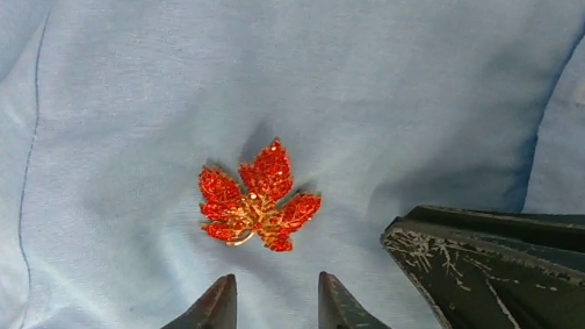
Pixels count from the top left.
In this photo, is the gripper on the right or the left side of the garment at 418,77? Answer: left
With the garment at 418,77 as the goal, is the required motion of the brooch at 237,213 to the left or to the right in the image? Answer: right
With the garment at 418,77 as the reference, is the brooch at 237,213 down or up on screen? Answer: down
